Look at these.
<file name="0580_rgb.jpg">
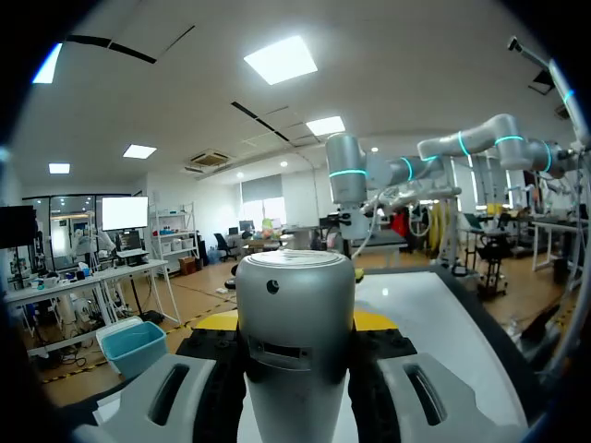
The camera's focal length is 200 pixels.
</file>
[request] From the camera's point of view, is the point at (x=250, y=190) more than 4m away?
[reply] yes
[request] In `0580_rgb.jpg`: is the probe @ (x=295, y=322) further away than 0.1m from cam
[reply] no
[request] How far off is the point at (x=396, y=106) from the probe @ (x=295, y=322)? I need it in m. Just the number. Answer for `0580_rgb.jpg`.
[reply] 3.38
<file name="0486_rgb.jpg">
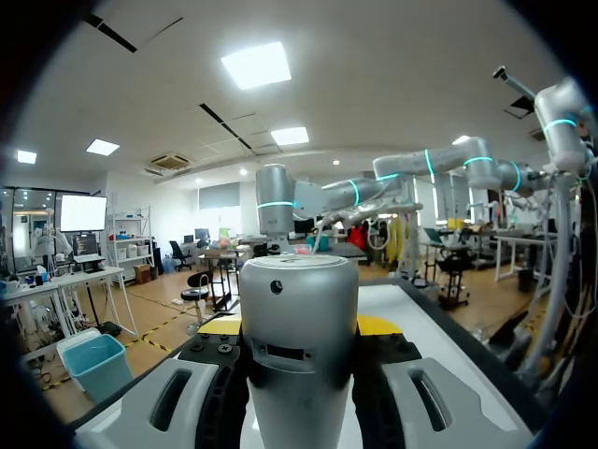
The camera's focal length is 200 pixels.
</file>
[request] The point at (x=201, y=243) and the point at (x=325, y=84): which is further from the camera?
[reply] point at (x=201, y=243)
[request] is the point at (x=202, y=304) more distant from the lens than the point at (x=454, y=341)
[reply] yes
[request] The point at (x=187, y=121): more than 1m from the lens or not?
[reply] yes
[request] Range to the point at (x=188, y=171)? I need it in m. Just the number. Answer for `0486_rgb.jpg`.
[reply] 4.13
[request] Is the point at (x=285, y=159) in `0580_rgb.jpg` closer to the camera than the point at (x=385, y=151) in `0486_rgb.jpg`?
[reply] no
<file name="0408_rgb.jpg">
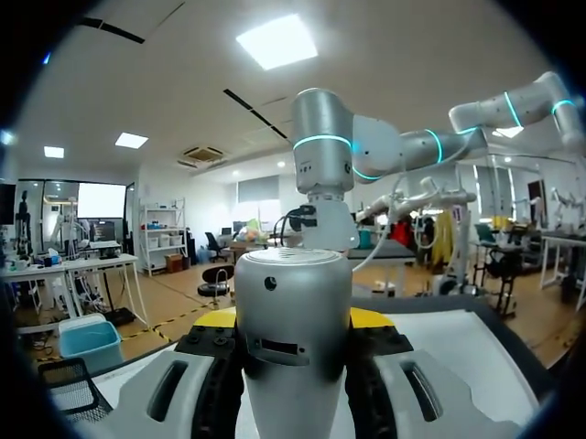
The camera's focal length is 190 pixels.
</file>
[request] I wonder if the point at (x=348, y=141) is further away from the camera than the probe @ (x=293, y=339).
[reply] yes
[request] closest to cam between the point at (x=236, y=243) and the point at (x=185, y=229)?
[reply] point at (x=236, y=243)
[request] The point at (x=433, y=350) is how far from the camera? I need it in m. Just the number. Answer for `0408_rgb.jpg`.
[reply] 0.22
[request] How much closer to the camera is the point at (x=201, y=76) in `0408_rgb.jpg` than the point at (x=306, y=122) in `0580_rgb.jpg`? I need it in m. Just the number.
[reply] 1.51
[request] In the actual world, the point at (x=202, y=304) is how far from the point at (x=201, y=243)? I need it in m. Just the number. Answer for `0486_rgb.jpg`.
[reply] 2.80
